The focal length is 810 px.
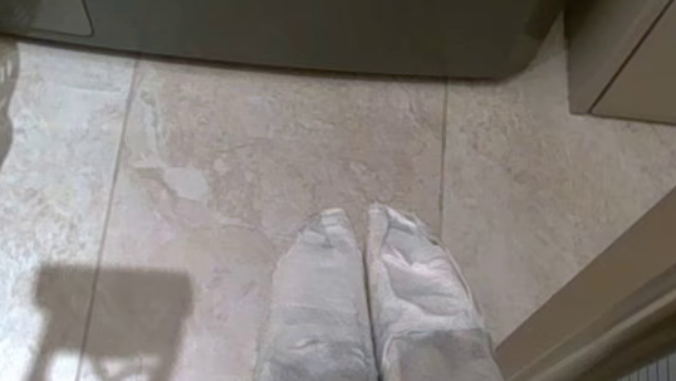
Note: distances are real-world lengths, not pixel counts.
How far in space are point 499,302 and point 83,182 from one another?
408 mm

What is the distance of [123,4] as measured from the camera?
74.4 cm

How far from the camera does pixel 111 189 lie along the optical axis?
2.522 ft

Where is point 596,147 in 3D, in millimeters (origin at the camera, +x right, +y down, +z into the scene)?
(252, -42, 826)

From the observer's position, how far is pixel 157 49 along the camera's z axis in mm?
800

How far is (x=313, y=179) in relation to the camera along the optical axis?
2.590ft

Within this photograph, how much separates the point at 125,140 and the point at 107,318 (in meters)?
0.179

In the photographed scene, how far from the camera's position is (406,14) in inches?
28.88

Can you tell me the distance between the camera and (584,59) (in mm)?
814

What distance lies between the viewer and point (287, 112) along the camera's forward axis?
0.817 metres

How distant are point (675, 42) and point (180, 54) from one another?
450mm

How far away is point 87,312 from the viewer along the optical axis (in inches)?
28.28

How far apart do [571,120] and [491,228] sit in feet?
0.480

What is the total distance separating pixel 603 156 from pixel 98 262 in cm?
49.9

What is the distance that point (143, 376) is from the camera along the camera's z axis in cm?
69.9

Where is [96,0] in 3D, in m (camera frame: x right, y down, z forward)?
(-0.221, -0.171, 0.740)

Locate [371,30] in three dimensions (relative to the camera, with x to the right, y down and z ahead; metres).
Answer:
(0.027, -0.144, 0.758)

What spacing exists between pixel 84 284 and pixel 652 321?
57.9cm
